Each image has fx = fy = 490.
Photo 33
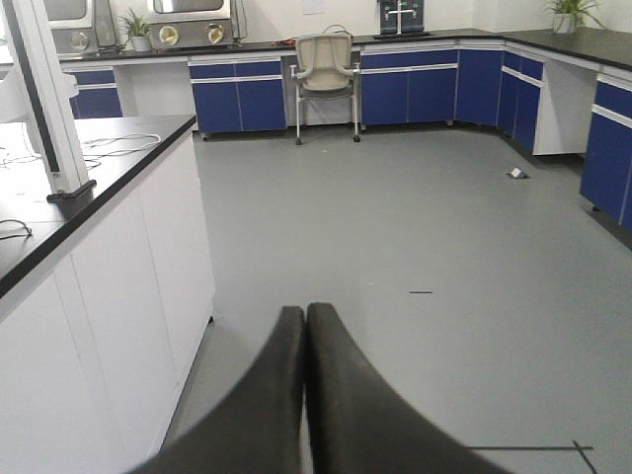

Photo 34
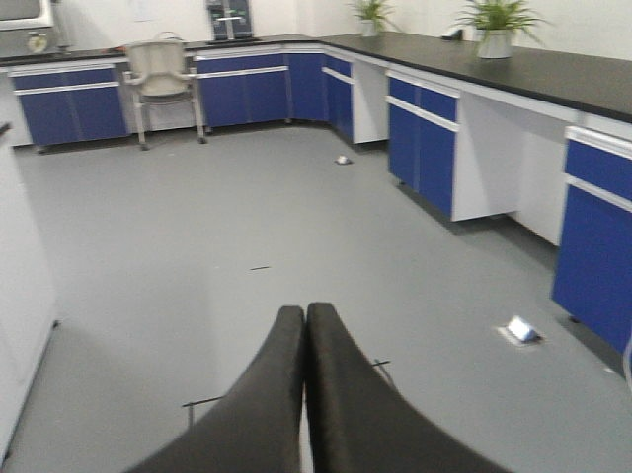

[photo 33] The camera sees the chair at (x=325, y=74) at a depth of 3.8 m.
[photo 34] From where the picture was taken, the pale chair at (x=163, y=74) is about 3.8 m away.
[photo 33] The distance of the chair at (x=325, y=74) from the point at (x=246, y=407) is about 3.9 m.
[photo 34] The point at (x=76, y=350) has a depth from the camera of 1.7 m.
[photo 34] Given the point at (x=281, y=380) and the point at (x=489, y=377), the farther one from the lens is the point at (x=489, y=377).
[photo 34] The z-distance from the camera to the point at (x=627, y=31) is 1.8 m.
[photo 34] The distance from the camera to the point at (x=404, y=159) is 2.7 m.
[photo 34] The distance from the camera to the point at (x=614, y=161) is 1.3 m.
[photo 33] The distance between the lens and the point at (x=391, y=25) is 4.3 m.
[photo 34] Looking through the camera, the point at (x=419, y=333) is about 1.7 m away.
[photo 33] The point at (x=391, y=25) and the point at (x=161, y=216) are 3.6 m apart.
